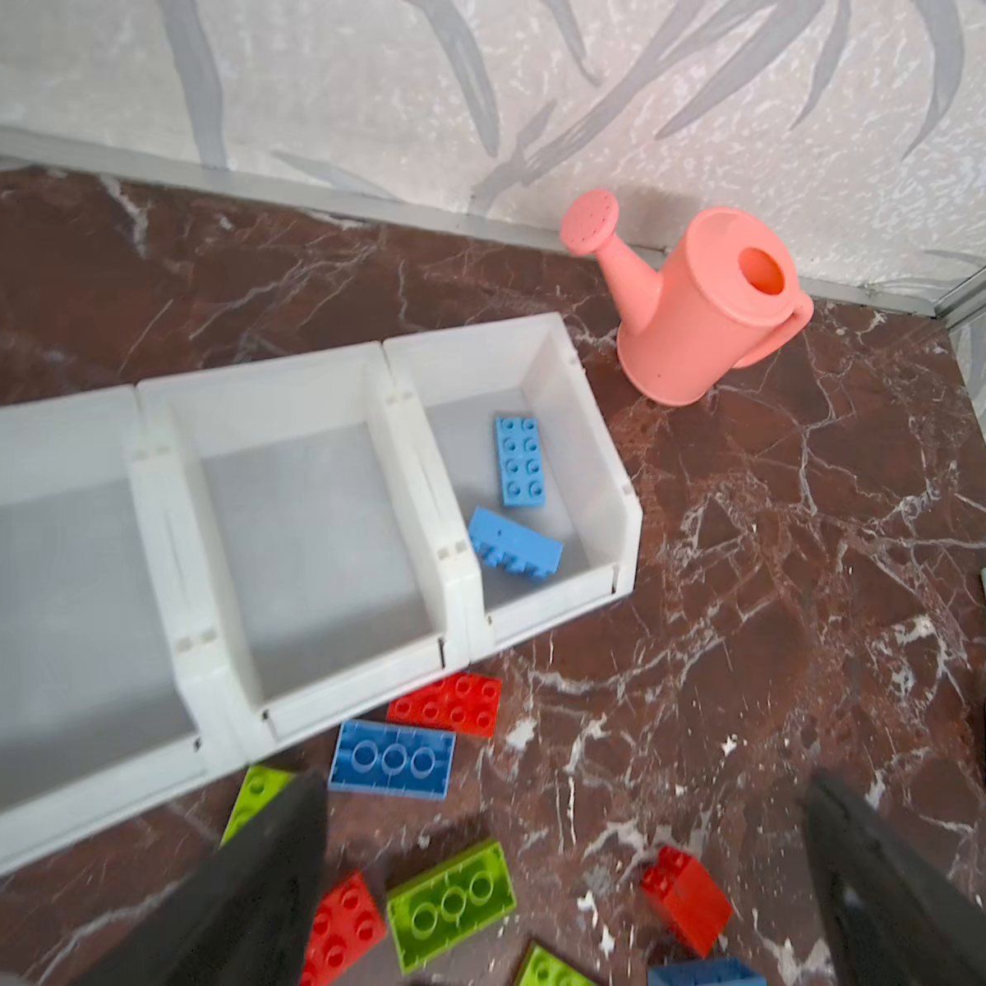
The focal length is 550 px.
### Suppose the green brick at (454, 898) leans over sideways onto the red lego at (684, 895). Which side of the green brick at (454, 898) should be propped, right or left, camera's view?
Right

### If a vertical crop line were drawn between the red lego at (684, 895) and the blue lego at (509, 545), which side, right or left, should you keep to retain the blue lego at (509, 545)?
Left

